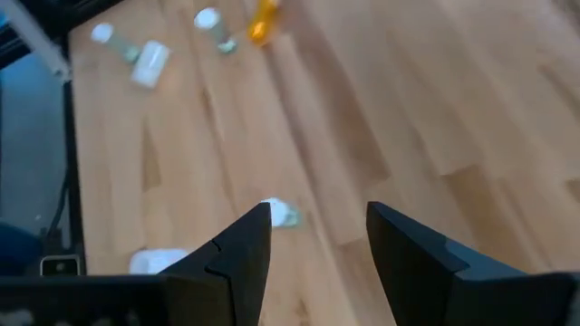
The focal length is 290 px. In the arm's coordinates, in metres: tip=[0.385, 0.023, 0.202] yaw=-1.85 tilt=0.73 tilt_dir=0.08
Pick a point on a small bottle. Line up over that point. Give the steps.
Small bottle: at (278, 215)
Spot straight below the gripper: (366, 243)
Error right in the picture ≈ -0.087 m
Error up in the picture ≈ 0.028 m
Picture right, in the arm's axes = (cos(yaw), sin(yaw)) = (cos(-1.85), sin(-1.85)) = (-0.276, -0.961)
Picture up, in the arm's axes = (-sin(yaw), cos(yaw)) = (0.961, -0.276)
Move = error right × picture right + error up × picture up = -0.087 × (-0.276, -0.961) + 0.028 × (0.961, -0.276) = (0.051, 0.076) m
Goal = tip + move = (0.385, 0.023) + (0.051, 0.076) = (0.436, 0.099) m
Distance to move = √(0.051² + 0.076²) = 0.092 m
Lined up to begin with (within 0.02 m)? 0.092 ≥ 0.02, so no
